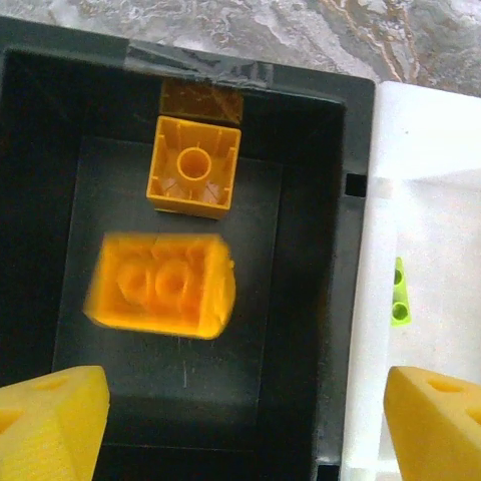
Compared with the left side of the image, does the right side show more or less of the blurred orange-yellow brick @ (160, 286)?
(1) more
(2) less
(2)
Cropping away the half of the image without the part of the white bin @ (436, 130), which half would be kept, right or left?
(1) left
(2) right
(2)
